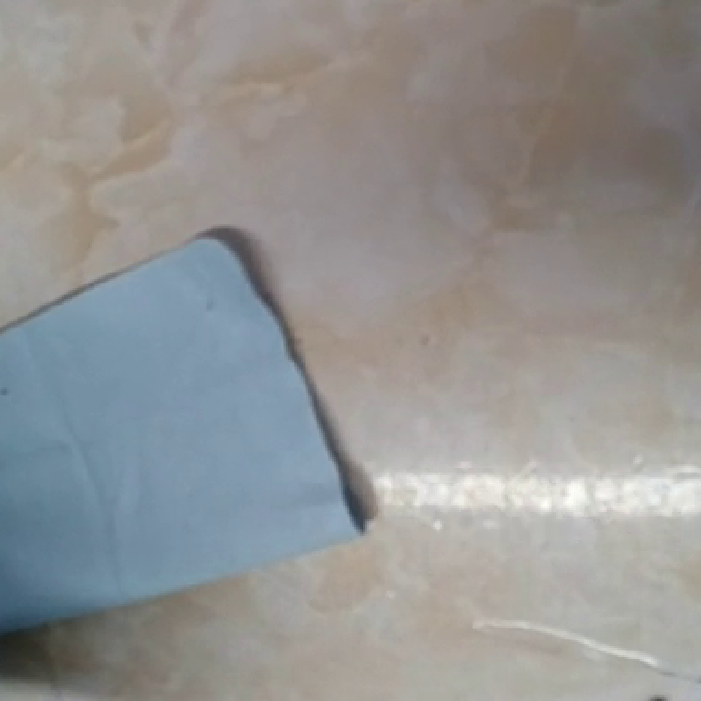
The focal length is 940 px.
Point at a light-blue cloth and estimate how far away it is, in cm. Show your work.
Location: (123, 450)
Edge pixels: (36, 316), (160, 592)
Apparent size = √((160 - 36)² + (592 - 316)²) = 303 px
Physical size ≈ 7.2 cm
Distance = focal length × physical size / apparent size = 940 × 7.2 / 303 = 22.3 cm
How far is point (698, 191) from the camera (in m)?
0.16
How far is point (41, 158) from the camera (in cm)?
20.5
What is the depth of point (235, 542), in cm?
20.7
